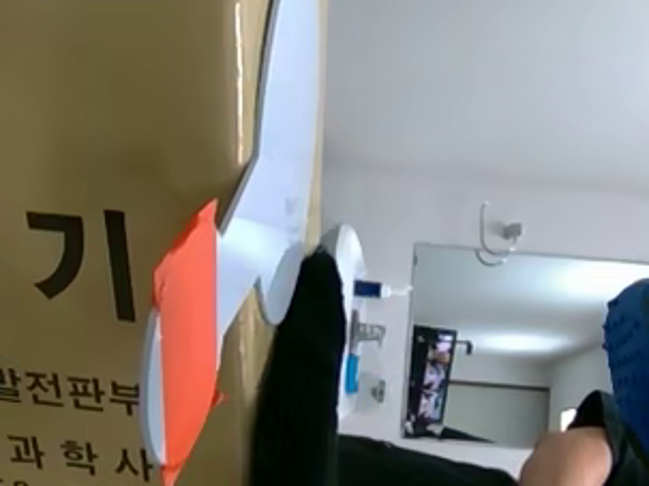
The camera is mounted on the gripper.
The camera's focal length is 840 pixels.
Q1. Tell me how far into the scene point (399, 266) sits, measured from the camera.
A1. It's 264cm away.

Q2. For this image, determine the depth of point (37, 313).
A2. 14cm.

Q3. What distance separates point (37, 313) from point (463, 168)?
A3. Estimated: 247cm.

